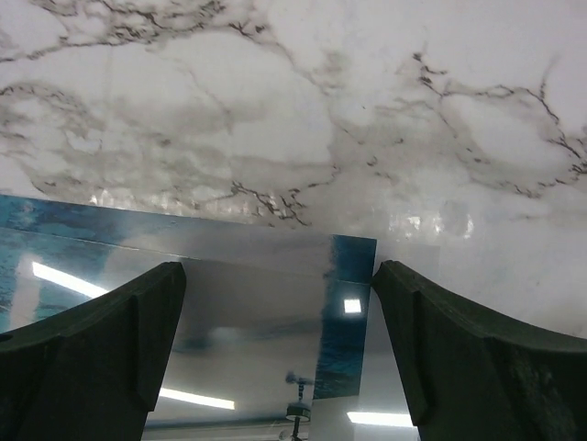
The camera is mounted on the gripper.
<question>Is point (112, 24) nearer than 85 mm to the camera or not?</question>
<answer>nope</answer>
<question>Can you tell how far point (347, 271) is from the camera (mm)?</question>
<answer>154 mm</answer>
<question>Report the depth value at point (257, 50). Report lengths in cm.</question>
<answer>14.9 cm</answer>
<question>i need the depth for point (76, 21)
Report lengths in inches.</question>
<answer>5.9 in</answer>
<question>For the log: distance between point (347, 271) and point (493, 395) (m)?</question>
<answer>0.090 m</answer>
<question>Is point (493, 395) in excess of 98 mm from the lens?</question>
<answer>nope</answer>
